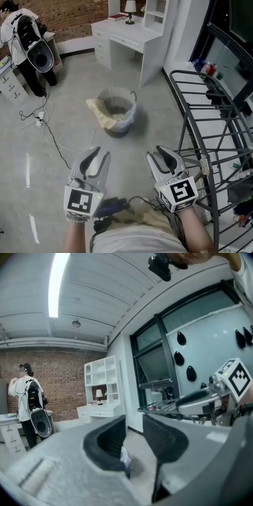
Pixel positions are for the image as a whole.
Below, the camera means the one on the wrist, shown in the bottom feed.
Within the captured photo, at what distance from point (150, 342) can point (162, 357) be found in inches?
21.16

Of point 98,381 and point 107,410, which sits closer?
point 107,410

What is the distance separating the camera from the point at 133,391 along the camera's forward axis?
1.731 meters

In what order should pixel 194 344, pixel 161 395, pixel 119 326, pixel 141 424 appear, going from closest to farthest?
pixel 194 344
pixel 141 424
pixel 161 395
pixel 119 326

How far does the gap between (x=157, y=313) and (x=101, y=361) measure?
68.98 inches

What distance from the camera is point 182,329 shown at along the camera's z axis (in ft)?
3.138

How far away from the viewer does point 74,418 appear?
176.6 centimetres

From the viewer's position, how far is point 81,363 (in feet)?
7.009

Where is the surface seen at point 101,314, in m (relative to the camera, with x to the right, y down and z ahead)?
(-0.648, -1.567, 1.423)

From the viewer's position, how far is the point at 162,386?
1.301 metres

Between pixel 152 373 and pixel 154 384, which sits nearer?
pixel 154 384

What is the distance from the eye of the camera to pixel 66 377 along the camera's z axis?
1.821 meters

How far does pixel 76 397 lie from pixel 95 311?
2.254 metres

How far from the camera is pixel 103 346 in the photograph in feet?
7.315

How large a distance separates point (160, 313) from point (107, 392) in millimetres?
2137

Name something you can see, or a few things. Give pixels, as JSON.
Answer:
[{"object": "basket", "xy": [125, 457]}]

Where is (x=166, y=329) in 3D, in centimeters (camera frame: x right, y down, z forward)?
(82.2, -105.1, 126.1)

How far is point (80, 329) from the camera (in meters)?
1.750
